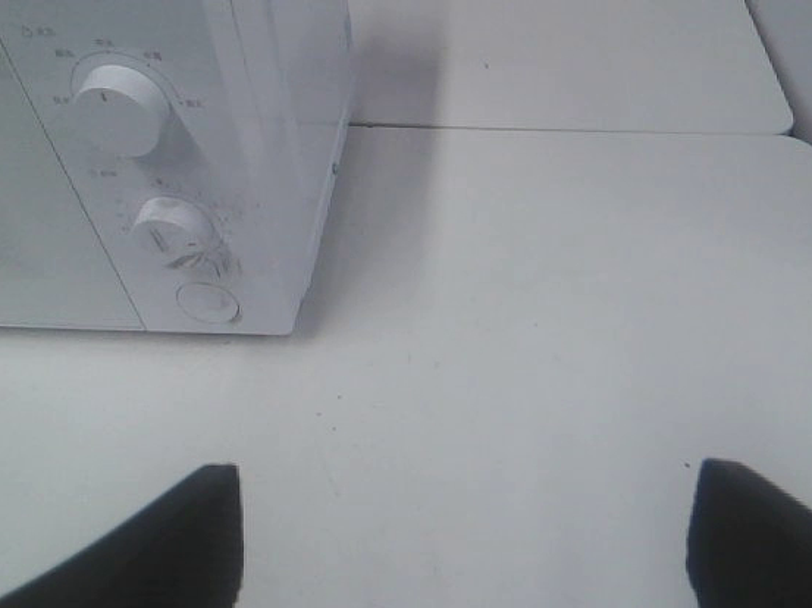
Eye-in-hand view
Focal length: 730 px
**Estimate how much forward motion is left before the fingertips come level with the microwave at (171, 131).**
0.25 meters

**If you want to line up with the microwave, is it a left or a right move?**
left

